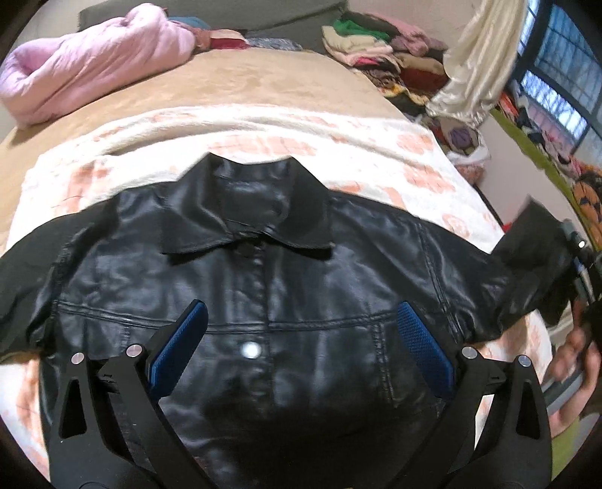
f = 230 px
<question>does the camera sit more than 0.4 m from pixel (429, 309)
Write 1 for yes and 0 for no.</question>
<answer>0</answer>
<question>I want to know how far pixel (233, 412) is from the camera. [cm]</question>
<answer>13.8 cm</answer>
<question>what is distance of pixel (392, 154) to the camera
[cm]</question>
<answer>43.3 cm</answer>
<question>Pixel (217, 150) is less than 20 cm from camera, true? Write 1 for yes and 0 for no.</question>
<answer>0</answer>
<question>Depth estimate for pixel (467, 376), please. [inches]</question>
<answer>2.0 in</answer>
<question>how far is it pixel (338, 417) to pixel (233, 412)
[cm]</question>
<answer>8.7 cm</answer>
